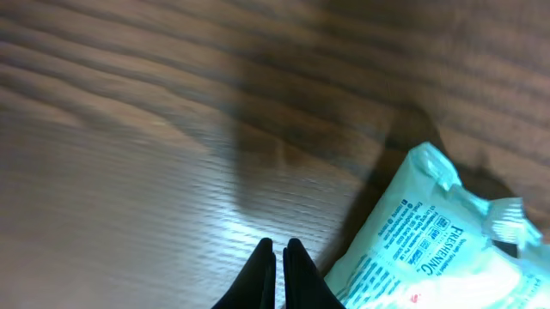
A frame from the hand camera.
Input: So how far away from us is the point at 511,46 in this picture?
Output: 0.112 m.
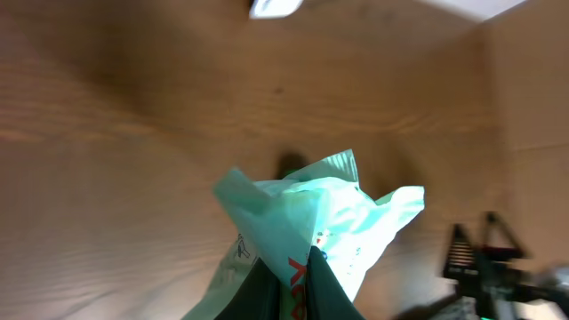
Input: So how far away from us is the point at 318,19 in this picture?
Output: 0.552 m.
